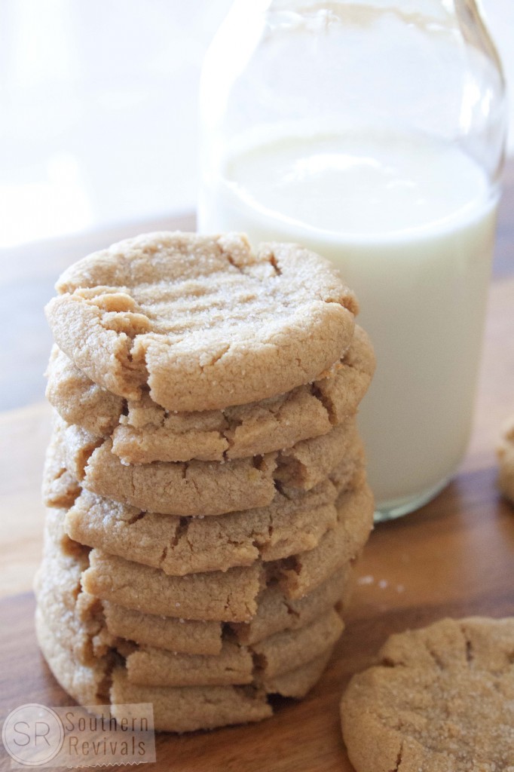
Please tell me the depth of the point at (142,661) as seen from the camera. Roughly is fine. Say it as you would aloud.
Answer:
Thirty-three centimetres.
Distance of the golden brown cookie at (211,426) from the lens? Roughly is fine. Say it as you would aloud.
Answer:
Thirty-one centimetres.
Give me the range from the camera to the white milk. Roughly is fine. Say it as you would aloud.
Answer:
Thirty-seven centimetres.
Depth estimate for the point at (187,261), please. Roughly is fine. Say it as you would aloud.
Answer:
Thirty-four centimetres.
